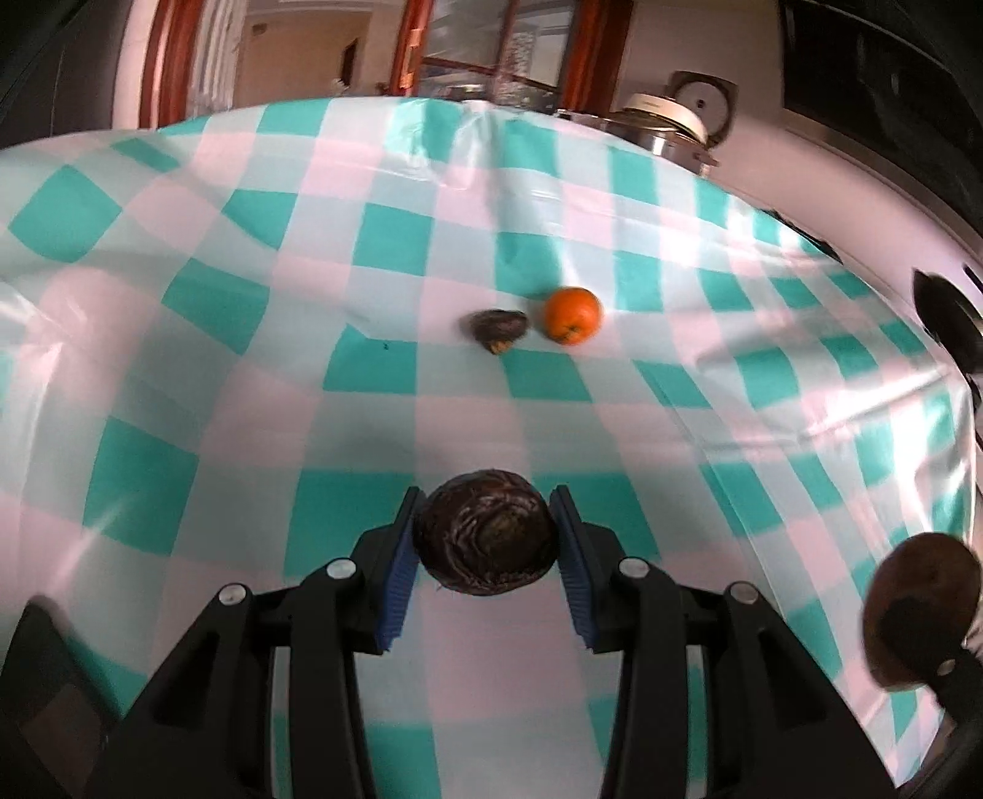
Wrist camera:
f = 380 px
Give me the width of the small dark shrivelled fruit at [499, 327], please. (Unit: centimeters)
3.2cm
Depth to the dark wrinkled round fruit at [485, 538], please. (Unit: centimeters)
9.6cm
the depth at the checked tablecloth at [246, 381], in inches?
6.6in
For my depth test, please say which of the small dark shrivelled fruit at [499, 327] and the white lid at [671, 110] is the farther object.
The white lid
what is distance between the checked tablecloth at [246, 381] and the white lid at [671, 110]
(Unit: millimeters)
1052mm
